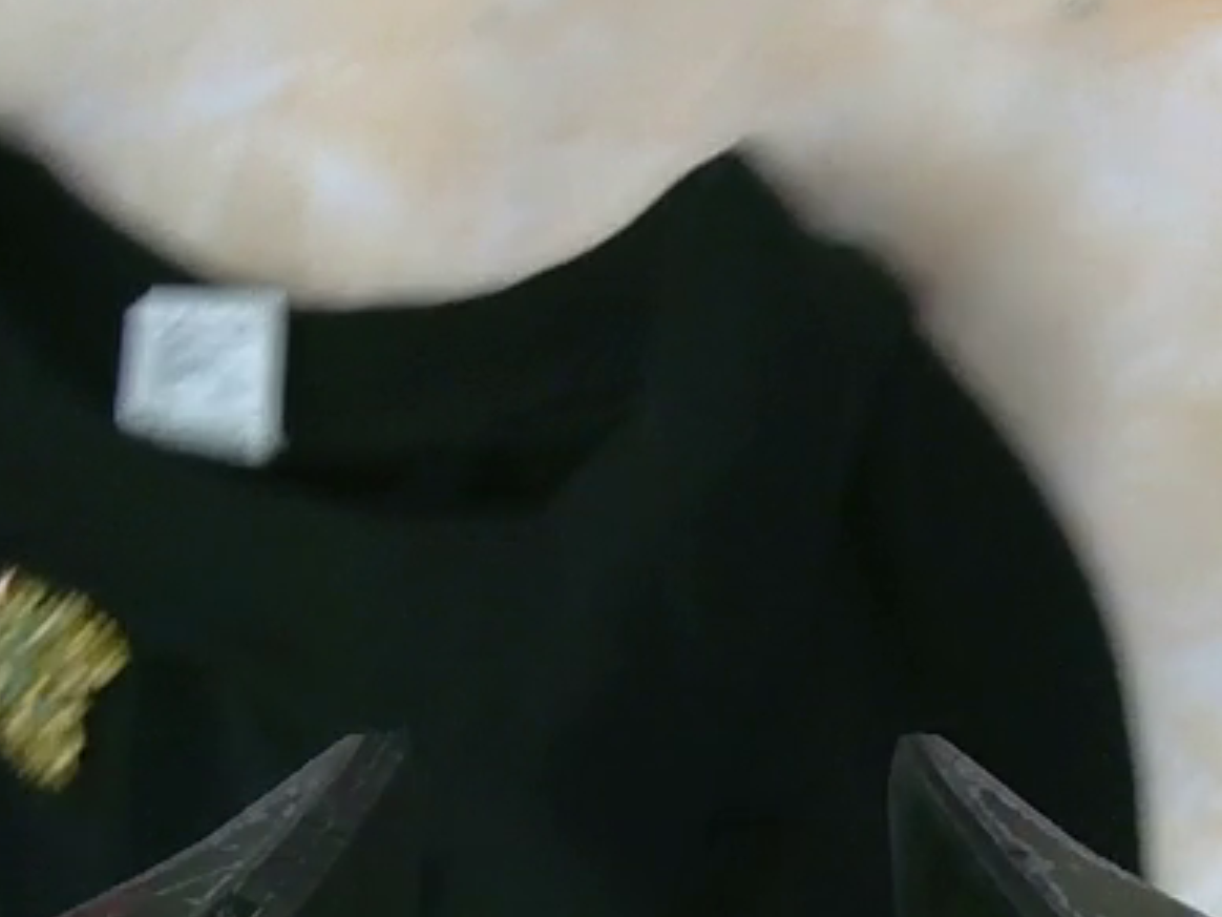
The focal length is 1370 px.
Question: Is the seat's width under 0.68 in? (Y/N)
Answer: I don't see the seat anywhere in the frame.

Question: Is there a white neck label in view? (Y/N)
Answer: Y

